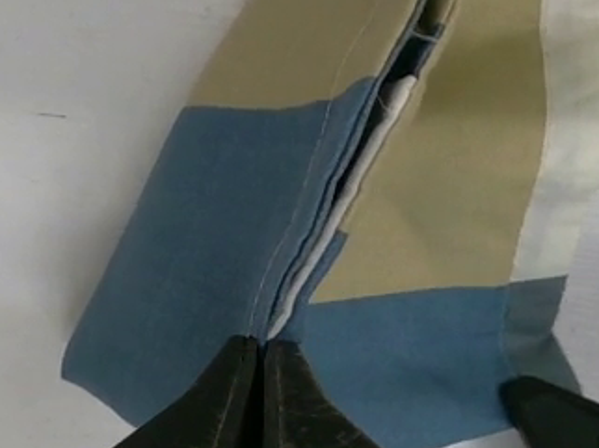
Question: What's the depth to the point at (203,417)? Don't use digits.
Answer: Ten centimetres

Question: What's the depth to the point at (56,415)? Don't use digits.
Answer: Twenty-eight centimetres

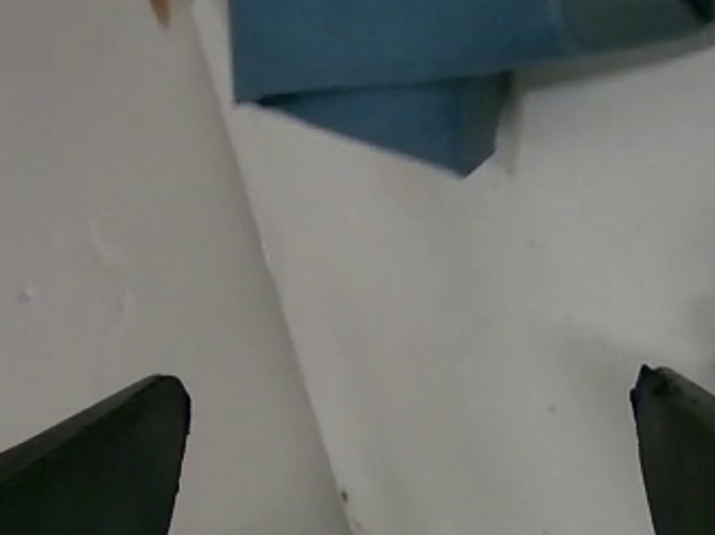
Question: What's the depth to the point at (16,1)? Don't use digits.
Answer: Sixty-three centimetres

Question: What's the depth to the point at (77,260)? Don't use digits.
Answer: Sixty-six centimetres

